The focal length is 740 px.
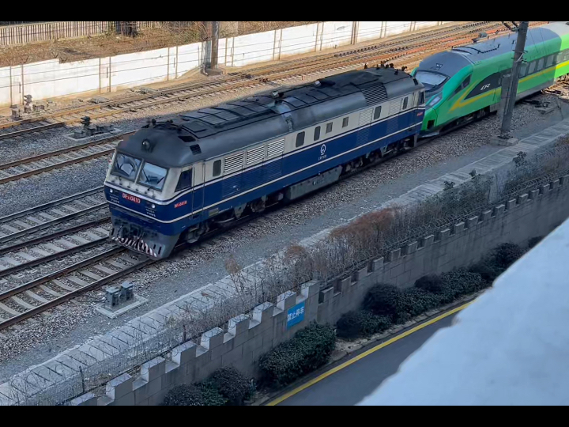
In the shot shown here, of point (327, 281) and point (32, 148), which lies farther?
point (32, 148)

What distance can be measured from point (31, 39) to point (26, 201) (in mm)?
22386

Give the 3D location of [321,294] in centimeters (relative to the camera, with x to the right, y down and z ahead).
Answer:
(86, 191, 1754)

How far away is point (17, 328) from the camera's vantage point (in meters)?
16.7

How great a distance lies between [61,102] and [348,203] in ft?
53.8

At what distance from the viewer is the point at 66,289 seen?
18538 mm

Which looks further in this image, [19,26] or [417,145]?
[19,26]

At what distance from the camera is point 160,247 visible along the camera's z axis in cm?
2023

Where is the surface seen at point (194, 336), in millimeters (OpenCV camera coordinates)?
(-1868, 2537, 15309)

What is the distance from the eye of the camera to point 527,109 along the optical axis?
38.2m

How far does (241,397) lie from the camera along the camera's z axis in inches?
593

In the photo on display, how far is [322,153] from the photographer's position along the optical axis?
2499 centimetres

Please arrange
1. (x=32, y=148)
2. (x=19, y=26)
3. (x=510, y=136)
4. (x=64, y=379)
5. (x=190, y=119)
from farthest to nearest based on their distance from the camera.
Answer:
1. (x=19, y=26)
2. (x=510, y=136)
3. (x=32, y=148)
4. (x=190, y=119)
5. (x=64, y=379)

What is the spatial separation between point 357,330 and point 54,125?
18065mm

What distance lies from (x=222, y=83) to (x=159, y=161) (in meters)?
20.6

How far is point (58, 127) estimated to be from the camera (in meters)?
30.8

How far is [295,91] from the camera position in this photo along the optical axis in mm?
25096

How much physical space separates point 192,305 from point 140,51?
2395 centimetres

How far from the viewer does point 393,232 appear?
20.3 metres

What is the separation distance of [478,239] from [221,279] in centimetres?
795

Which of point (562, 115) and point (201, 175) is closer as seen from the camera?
point (201, 175)

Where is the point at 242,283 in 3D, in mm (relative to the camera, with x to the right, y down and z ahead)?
(-1029, 1702, 18073)

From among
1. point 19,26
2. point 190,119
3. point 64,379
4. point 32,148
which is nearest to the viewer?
point 64,379
